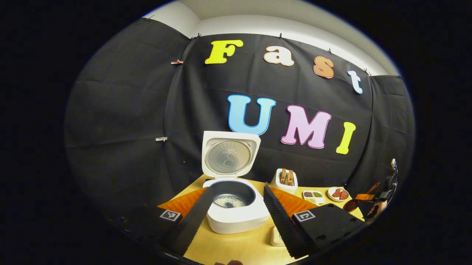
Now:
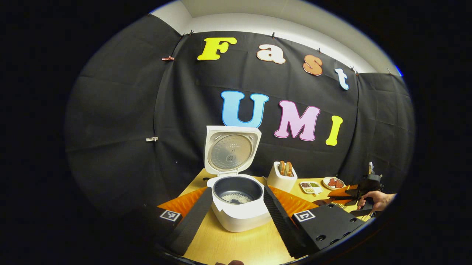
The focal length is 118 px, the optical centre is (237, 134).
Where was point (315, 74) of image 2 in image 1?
[327, 77]
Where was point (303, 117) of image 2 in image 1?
[312, 123]
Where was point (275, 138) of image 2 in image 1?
[282, 144]
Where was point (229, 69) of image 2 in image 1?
[236, 72]
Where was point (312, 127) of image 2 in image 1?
[321, 134]
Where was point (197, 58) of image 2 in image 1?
[205, 61]
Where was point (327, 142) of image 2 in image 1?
[338, 150]
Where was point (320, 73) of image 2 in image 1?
[332, 75]
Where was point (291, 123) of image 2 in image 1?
[299, 129]
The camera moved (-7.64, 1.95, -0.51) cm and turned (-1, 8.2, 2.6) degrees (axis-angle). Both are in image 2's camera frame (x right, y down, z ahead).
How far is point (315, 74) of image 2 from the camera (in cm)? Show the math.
Match in image 1: (327, 77)
Lens distortion: too large to triangulate
Depth ≈ 68.3 cm
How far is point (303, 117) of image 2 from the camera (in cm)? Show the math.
Match in image 1: (312, 123)
Lens distortion: too large to triangulate
Depth ≈ 75.5 cm
